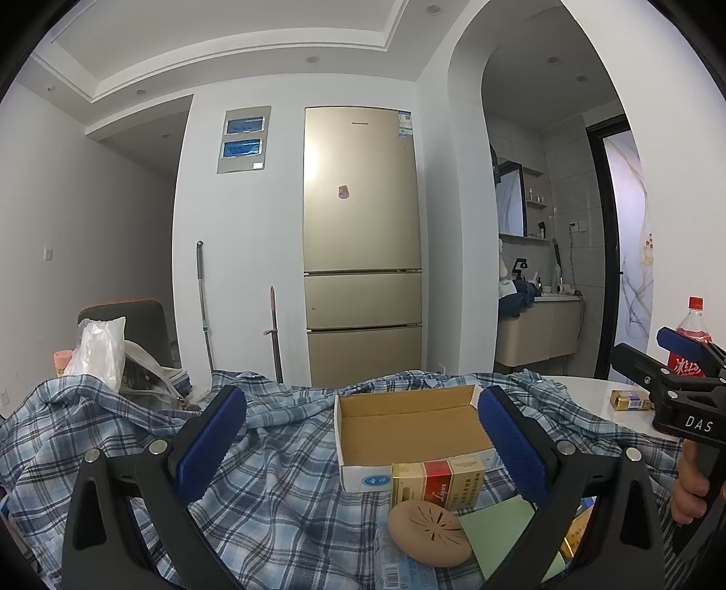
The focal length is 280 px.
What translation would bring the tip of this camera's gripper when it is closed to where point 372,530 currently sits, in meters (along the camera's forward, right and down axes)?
(0.065, 0.009, 0.171)

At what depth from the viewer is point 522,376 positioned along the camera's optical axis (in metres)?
0.466

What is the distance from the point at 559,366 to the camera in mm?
1914

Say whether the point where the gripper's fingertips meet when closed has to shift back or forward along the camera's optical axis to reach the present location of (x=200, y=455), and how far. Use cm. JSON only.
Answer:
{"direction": "back", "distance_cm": 6.6}

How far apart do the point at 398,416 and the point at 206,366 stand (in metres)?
1.630

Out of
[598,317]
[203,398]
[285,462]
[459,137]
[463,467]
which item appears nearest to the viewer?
[463,467]

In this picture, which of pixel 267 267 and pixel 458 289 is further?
pixel 267 267

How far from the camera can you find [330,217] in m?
1.151

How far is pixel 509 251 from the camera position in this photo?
1824 mm

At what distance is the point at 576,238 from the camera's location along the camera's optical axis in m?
1.672

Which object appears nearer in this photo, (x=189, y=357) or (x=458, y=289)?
(x=458, y=289)

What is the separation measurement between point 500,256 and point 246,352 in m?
1.650

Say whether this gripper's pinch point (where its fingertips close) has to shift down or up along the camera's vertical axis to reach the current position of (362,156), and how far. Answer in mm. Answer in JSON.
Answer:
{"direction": "up", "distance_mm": 715}

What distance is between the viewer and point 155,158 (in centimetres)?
225.7

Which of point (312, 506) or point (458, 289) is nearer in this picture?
point (312, 506)

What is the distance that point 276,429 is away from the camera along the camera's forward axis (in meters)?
0.373

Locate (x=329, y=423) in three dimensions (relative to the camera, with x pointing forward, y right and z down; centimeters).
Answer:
(40.5, -5.2, 18.2)

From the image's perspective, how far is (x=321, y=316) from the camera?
3.930 ft

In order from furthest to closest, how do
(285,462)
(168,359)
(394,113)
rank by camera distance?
(394,113)
(168,359)
(285,462)

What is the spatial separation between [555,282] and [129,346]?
2413 mm

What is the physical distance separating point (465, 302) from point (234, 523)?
54.47 inches

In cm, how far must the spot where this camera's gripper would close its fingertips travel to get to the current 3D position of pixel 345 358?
112.5

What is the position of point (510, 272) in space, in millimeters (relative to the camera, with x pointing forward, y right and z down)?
(1854, 1091, -251)

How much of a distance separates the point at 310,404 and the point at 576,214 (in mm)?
2315

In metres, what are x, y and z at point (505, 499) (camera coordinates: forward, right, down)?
(0.213, 0.151, 0.204)

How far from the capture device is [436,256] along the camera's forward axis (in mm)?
1652

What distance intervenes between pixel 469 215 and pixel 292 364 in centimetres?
136.3
